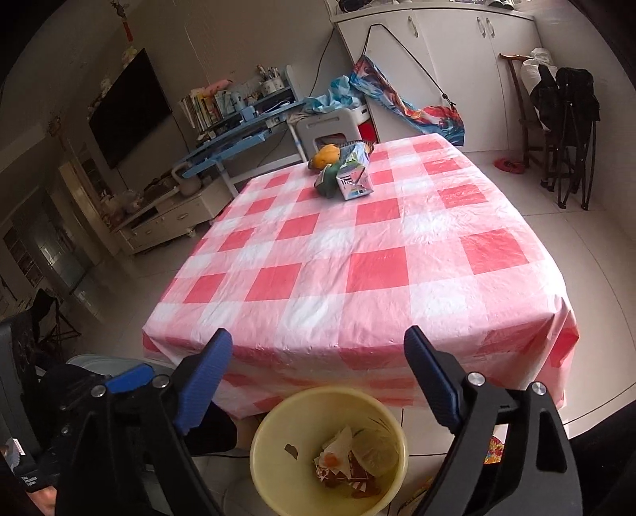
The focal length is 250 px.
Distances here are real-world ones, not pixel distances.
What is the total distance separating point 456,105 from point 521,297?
130.9cm

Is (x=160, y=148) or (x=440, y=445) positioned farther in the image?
(x=160, y=148)

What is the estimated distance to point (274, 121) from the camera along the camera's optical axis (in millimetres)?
1048

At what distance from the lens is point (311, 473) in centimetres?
36.8

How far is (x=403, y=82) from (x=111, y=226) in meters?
2.997

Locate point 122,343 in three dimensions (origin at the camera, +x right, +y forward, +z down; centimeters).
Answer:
(-120.7, 110.3, 47.2)

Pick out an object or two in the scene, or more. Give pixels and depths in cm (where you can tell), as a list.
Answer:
- black block (33, 478)
- desk (397, 254): 22.8 cm

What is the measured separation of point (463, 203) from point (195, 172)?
1.351 m

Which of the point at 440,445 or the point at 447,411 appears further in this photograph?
the point at 440,445

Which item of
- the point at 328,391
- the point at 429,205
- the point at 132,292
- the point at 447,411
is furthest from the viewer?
the point at 132,292

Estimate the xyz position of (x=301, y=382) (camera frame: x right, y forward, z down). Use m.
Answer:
(-0.022, 0.309, 0.158)

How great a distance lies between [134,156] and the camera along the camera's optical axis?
1714 millimetres

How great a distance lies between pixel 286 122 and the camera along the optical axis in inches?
46.30

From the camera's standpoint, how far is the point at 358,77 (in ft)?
3.049

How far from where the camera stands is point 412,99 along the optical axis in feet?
3.141

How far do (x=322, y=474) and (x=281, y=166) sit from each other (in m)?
1.504

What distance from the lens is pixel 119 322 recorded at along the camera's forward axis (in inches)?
51.36

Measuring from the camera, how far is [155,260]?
5.850ft
